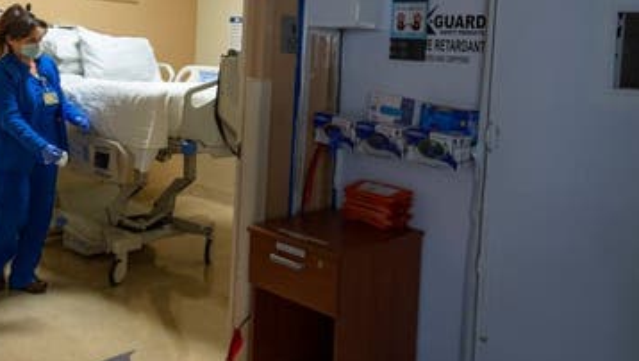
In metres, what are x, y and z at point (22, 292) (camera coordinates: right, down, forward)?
(-1.64, 0.61, 3.92)

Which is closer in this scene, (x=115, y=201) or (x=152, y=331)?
(x=152, y=331)

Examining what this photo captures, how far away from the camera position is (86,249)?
180 inches

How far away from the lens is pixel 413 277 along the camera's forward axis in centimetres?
269

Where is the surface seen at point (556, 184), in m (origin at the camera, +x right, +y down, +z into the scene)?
(0.83, 0.01, 2.27)

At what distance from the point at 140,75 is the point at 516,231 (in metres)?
3.52

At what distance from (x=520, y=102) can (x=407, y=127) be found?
0.46m

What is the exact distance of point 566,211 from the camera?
7.40ft

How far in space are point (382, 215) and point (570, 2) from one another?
1075mm

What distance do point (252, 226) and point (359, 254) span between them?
0.50 m

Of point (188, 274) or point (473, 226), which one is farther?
point (188, 274)

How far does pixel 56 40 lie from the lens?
4.89 m

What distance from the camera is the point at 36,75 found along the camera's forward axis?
367cm

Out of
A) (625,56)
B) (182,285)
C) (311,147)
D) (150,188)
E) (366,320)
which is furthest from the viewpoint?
(150,188)

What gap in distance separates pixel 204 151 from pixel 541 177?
218 cm

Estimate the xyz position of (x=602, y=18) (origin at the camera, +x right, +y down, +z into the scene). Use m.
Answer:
(0.94, -0.53, 2.10)

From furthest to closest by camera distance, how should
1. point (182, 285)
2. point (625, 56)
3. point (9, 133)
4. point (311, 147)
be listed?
point (182, 285), point (9, 133), point (311, 147), point (625, 56)

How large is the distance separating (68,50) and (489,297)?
3685 millimetres

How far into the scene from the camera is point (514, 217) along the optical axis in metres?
2.39

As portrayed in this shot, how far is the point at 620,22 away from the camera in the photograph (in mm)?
2058

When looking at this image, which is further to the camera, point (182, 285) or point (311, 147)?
point (182, 285)

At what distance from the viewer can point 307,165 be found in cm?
298

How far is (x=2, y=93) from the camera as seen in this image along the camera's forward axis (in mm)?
3480
